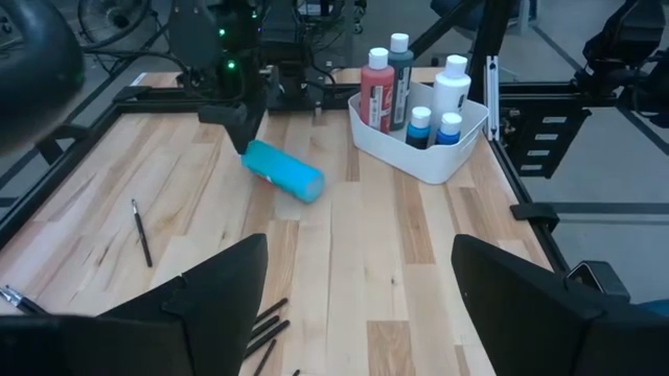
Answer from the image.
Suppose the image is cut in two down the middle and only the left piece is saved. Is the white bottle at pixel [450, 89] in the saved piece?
no
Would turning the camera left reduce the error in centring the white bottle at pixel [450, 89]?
no
